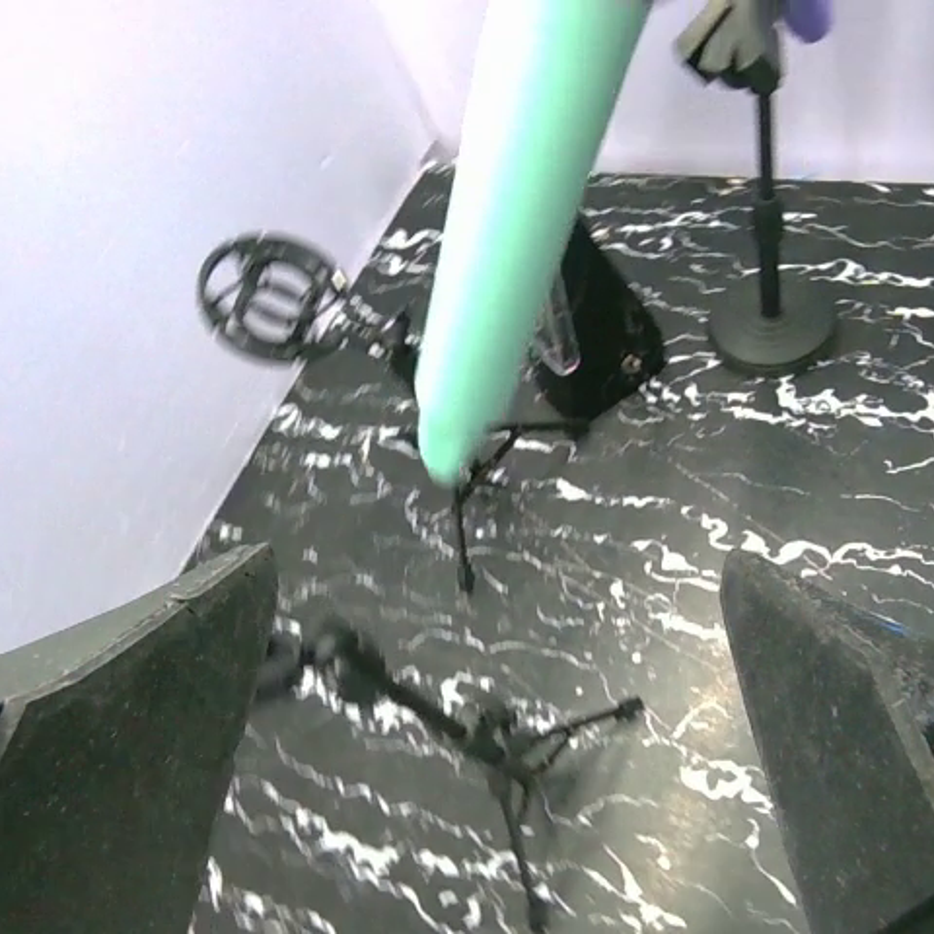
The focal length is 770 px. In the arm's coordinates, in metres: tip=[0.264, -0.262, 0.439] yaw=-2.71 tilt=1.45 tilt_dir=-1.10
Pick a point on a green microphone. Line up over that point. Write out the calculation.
Green microphone: at (522, 215)
Going straight down, the gripper lands at: (693, 838)
Gap right in the image: about 0.009 m, ignoring height (the point only appears left of the landing spot because of the viewpoint)
Gap up in the image: about 0.088 m
Image right, in the arm's axes = (cos(yaw), sin(yaw)) = (cos(-2.71), sin(-2.71)) = (-0.908, -0.418)
Image up, in the arm's axes = (-sin(yaw), cos(yaw)) = (0.418, -0.908)
Move = gap right * image right + gap up * image up = 0.009 * (-0.908, -0.418) + 0.088 * (0.418, -0.908) = (0.029, -0.084) m
New position = tip + move = (0.264, -0.262) + (0.029, -0.084) = (0.293, -0.346) m
Length of the move = sqrt(0.029^2 + (-0.084)^2) = 0.089 m
Lined up before moving (within 0.02 m)? 0.089 >= 0.02, so no
